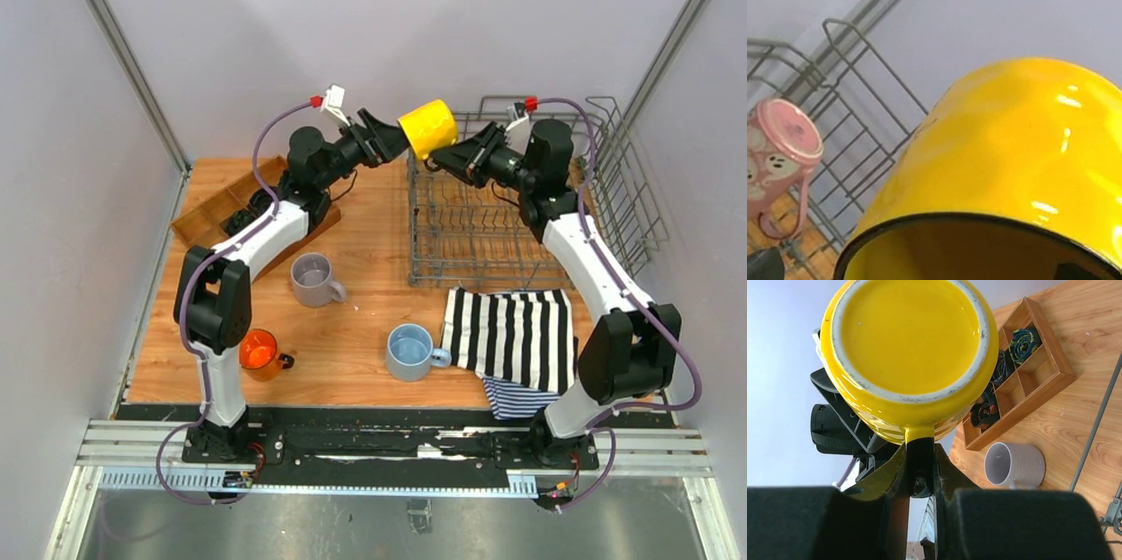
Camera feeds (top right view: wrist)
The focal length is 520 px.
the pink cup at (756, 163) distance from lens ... 20.2 inches
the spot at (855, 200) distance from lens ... 27.8 inches
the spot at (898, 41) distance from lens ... 29.1 inches
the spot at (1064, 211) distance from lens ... 4.5 inches
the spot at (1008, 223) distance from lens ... 4.4 inches
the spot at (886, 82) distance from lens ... 29.4 inches
